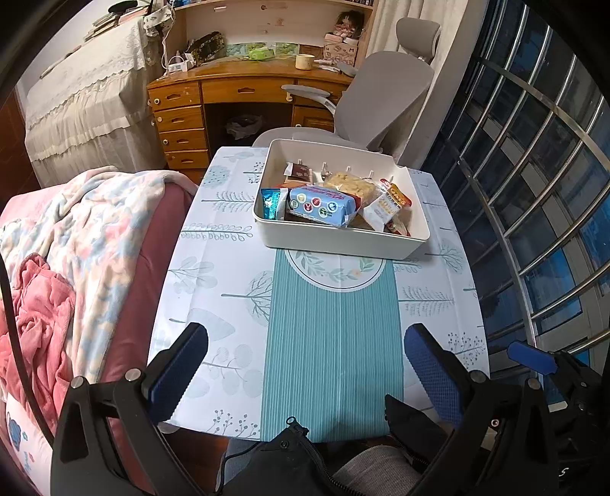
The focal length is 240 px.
Comparing the yellow cracker bag near column 352, row 183 and the light-blue pack near column 324, row 204, the more distant object is the yellow cracker bag.
Of the brown packet near column 299, row 172 and the teal striped runner near column 335, row 343, the more distant from the viewpoint is the brown packet.
Along the camera's viewing axis, the table near column 213, row 275 is 398 mm out.
The depth of the white bin near column 335, row 240 is 400 mm.
The distance from the camera to the point at column 225, row 152 exceeds that to the small blue packet near column 272, row 204 by 192 mm.
The point at column 475, row 179 is farther from the camera than the point at column 385, row 316 by 182 mm.
The camera is separated from the white-orange pouch near column 387, row 204 by 394 mm.
Along the camera's viewing axis, the point at column 298, row 361 is 341 mm out.
